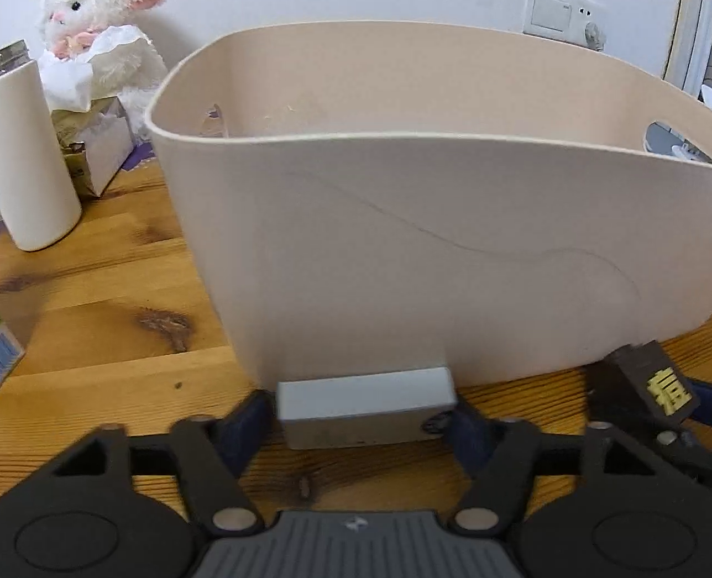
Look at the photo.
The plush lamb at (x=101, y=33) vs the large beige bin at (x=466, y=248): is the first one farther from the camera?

yes

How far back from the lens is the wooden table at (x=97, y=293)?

about 21.6 centimeters

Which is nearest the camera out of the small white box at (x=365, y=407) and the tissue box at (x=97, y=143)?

the small white box

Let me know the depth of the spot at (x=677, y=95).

about 19.9 centimeters

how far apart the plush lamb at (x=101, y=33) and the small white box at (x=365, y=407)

about 42.8 centimeters

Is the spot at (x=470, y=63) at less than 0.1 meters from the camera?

no

